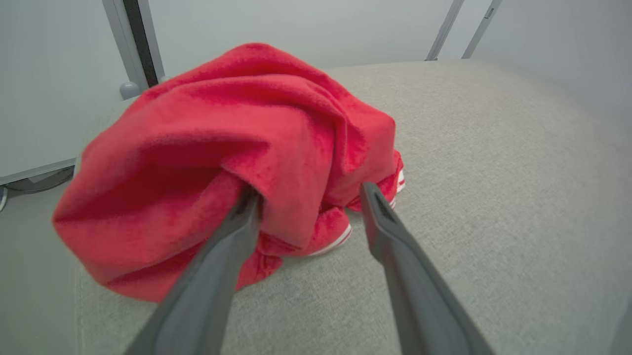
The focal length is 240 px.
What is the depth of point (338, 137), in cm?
13.1
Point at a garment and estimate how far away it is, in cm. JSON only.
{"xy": [251, 121], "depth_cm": 9.5}
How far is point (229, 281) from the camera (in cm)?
7.2
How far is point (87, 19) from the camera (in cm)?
41.1
